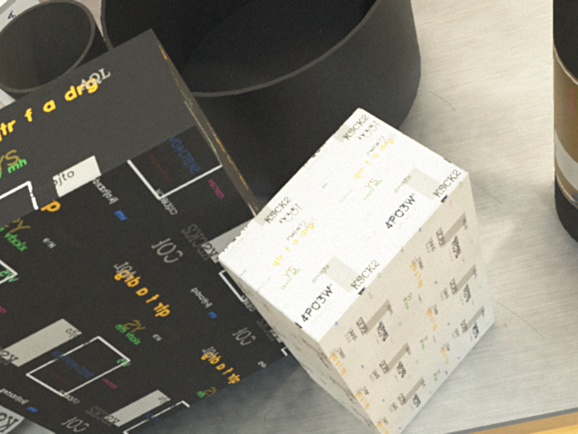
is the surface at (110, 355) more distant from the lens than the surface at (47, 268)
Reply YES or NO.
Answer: YES
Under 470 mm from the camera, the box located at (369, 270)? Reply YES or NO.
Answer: YES
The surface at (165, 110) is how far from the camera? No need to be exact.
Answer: 328 mm
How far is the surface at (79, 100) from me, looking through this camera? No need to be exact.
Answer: 345 mm
